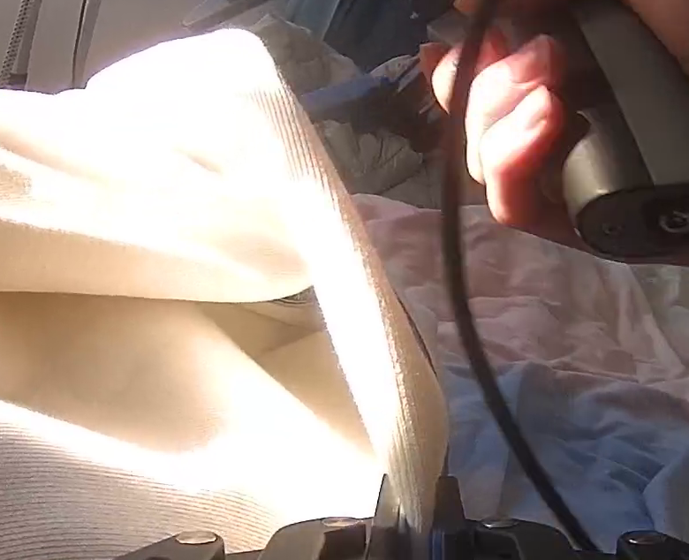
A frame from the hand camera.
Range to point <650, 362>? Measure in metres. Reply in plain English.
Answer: The depth of point <650, 362> is 0.589 m.
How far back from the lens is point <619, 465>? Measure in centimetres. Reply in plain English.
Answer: Point <619, 465> is at a depth of 38.1 cm.
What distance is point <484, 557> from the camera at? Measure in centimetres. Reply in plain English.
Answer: Point <484, 557> sits 9.3 cm from the camera.
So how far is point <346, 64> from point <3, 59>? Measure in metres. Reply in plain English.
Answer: In the real scene, point <346, 64> and point <3, 59> are separated by 0.857 m, point to point.
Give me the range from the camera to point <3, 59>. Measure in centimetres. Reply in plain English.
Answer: From where the picture was taken, point <3, 59> is about 142.8 cm away.
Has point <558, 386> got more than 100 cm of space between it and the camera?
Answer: no
